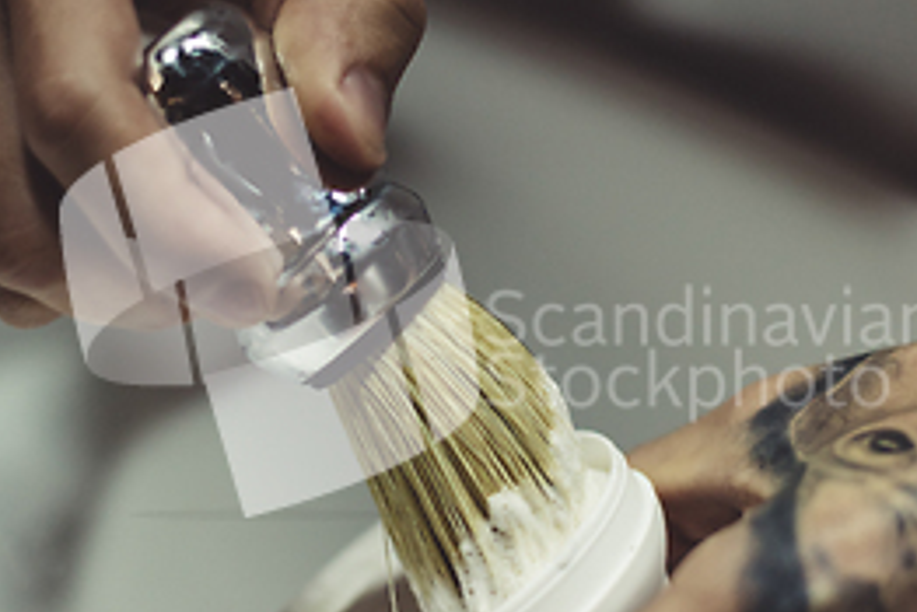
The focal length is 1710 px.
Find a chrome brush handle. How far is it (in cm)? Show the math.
Pixel: (292, 204)
Endpoints: (176, 26), (383, 340)
Span in the image = sqrt((383 - 176)^2 + (340 - 26)^2) = 376 px
Real span: about 6.8 cm
Depth = focal length * real span / span in the image = 1710 * 6.8 / 376 = 30.9 cm
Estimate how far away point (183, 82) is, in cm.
31.8
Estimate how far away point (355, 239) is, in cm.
30.5
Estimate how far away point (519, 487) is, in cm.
32.5
